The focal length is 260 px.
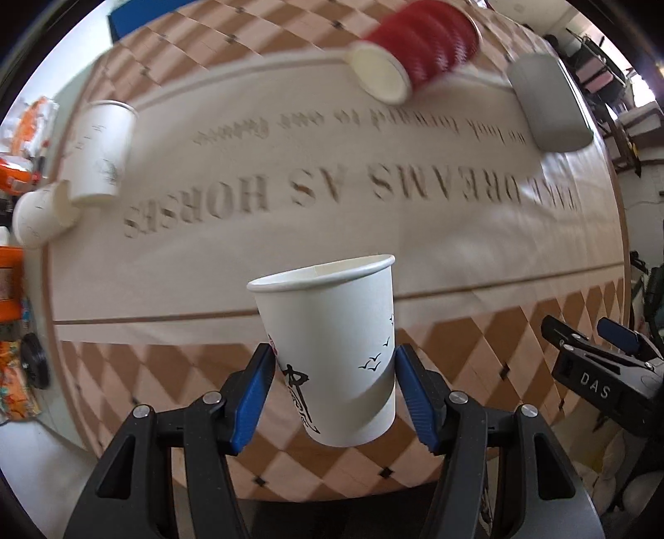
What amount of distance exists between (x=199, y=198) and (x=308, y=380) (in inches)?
6.60

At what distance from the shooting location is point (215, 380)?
7.18 inches

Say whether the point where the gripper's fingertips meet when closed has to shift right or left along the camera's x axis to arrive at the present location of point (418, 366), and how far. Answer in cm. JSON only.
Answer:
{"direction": "right", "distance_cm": 3.4}

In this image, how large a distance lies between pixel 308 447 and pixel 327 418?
120 millimetres

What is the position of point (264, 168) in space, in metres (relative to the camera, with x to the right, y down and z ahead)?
(-0.054, -0.088, 0.181)

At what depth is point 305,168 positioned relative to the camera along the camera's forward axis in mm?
183

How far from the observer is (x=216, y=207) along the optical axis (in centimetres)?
18.0

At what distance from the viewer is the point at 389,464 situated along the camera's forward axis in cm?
19.0

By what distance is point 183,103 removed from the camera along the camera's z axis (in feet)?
0.576

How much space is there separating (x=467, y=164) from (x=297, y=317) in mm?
203

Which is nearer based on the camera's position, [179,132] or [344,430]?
[344,430]

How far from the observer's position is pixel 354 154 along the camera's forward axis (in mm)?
184

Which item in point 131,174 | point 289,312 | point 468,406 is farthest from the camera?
point 131,174

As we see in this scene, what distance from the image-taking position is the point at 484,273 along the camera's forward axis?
0.190 meters

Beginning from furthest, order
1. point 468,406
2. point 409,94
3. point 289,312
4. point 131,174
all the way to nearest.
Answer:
point 131,174
point 409,94
point 289,312
point 468,406

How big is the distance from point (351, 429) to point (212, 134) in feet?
0.788

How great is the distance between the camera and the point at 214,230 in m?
0.181

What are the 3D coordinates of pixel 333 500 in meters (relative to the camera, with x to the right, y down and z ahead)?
(-0.001, 0.223, 0.188)

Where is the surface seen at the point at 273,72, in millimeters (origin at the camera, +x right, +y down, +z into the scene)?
(-58, -201, 179)

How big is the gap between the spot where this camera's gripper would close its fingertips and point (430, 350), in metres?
0.099

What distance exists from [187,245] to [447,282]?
0.690 feet

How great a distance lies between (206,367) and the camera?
0.182 m

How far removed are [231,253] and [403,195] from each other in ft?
0.458

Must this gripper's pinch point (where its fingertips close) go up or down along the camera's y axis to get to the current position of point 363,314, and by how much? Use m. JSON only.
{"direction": "up", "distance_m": 0.023}

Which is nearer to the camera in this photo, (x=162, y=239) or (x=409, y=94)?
(x=409, y=94)

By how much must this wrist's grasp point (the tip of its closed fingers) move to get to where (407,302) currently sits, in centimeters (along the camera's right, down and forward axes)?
(5.6, -1.9, 5.7)

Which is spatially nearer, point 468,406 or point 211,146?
point 468,406
